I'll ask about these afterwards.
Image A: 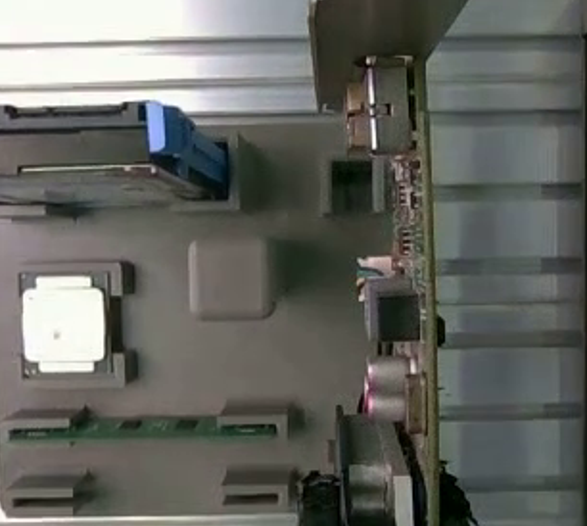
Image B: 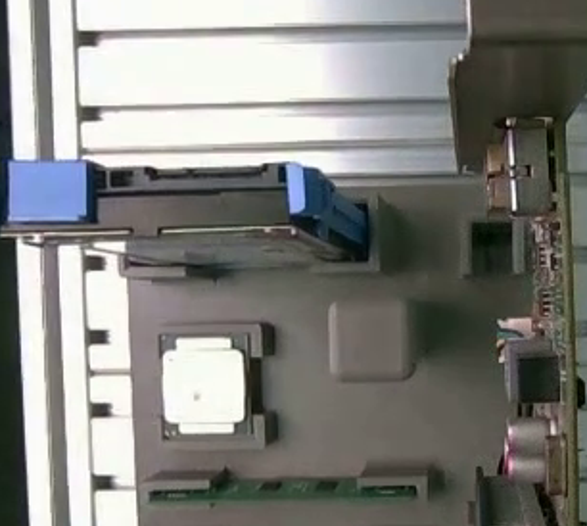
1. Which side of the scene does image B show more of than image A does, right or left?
left
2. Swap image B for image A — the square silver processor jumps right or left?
left
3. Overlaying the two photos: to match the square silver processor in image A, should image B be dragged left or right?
left
